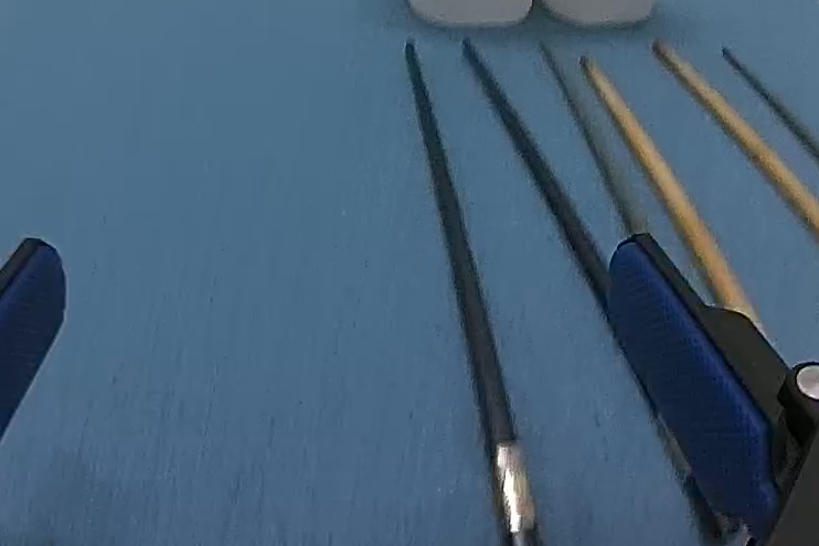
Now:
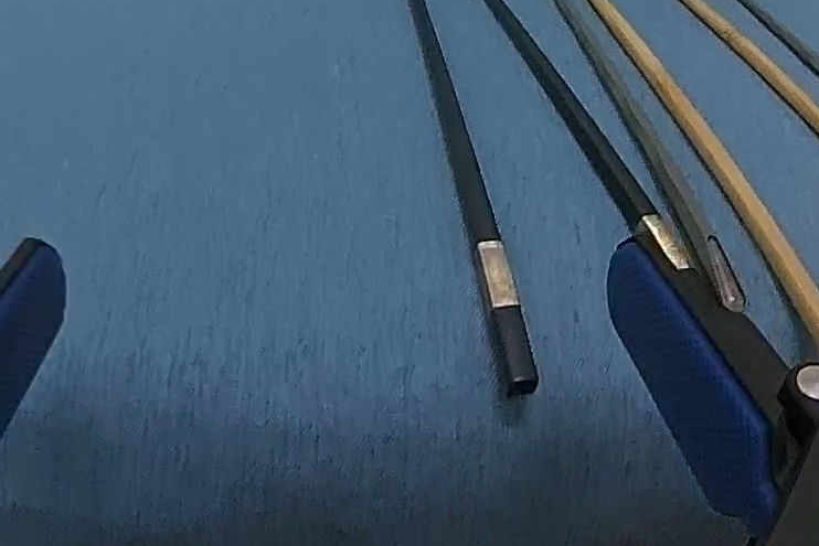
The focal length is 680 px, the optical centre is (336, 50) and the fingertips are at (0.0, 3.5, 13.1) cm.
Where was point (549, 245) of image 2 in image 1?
[567, 439]
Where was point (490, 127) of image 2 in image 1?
[506, 289]
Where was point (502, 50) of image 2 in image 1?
[519, 181]
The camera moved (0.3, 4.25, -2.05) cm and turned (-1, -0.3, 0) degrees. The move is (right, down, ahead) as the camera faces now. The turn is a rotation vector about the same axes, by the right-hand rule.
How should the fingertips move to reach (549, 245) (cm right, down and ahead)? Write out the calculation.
Same point in image 1: (567, 439)
Lens distortion: too large to triangulate
Depth by eye ≈ 16.2 cm
Right of the camera ≈ 5.4 cm
Down from the camera ≈ 5.0 cm
From the fingertips = (right, down, depth) - fingertips = (5.4, 5.0, 16.2) - (0.0, 3.5, 13.1) = (5.4, 1.5, 3.1) cm
Between the fingers? no
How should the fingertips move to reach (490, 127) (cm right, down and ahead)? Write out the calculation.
Same point in image 1: (506, 289)
Lens distortion: too large to triangulate
Depth by eye ≈ 20.6 cm
Right of the camera ≈ 4.8 cm
Down from the camera ≈ 2.4 cm
From the fingertips = (right, down, depth) - fingertips = (4.8, 2.4, 20.6) - (0.0, 3.5, 13.1) = (4.8, -1.1, 7.5) cm
Between the fingers? no
